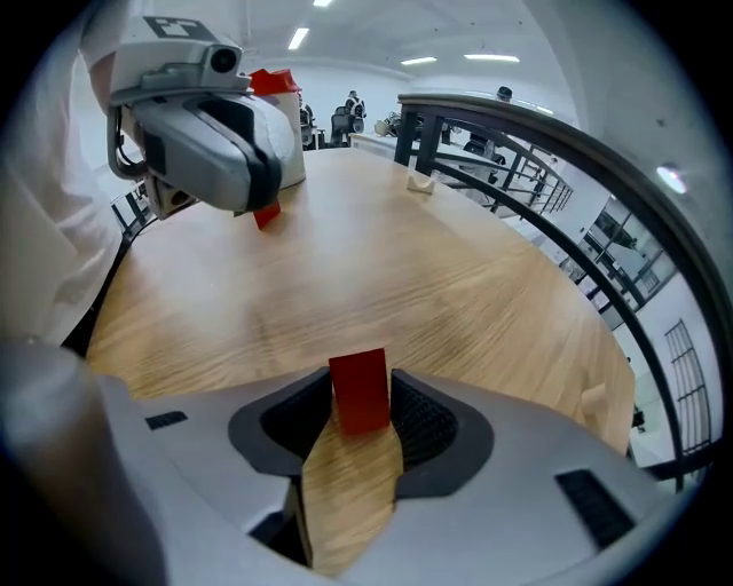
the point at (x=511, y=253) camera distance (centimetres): 22.9
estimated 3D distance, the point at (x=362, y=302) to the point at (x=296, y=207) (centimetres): 21.9
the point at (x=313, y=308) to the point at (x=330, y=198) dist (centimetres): 23.3
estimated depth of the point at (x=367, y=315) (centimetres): 14.9
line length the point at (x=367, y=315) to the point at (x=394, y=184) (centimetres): 34.6
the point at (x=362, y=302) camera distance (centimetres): 15.8
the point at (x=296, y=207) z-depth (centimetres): 27.0
